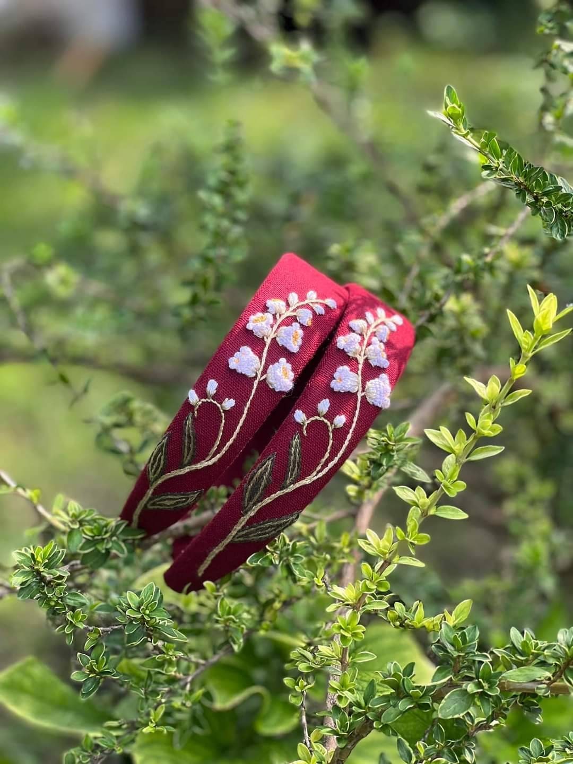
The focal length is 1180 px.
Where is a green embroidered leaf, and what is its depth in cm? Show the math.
Pixel: (265, 529)
Edges: (233, 540), (300, 513)
Span in the image = √((300 - 233)² + (540 - 513)²) = 72 px
Physical span ≈ 2.9 cm
Depth = focal length × physical span / span in the image = 1180 × 2.9 / 72 = 47.5 cm
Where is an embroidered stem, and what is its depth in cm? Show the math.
Pixel: (314, 474)
Edges: (199, 575), (383, 319)
Span in the image = √((383 - 199)² + (575 - 319)²) = 315 px
Physical span ≈ 12.5 cm
Depth = focal length × physical span / span in the image = 1180 × 12.5 / 315 = 46.8 cm
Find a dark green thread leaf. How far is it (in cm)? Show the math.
Pixel: (258, 483)
Edges: (243, 513), (274, 453)
Span in the image = √((274 - 243)² + (513 - 453)²) = 68 px
Physical span ≈ 2.7 cm
Depth = focal length × physical span / span in the image = 1180 × 2.7 / 68 = 46.9 cm
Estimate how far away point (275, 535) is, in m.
0.472
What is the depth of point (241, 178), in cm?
61.1
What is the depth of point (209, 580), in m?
0.496
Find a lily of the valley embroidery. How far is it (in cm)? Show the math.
Pixel: (342, 381)
Edges: (202, 574), (397, 315)
Span in the image = √((397 - 202)² + (574 - 315)²) = 324 px
Physical span ≈ 12.9 cm
Depth = focal length × physical span / span in the image = 1180 × 12.9 / 324 = 47.0 cm
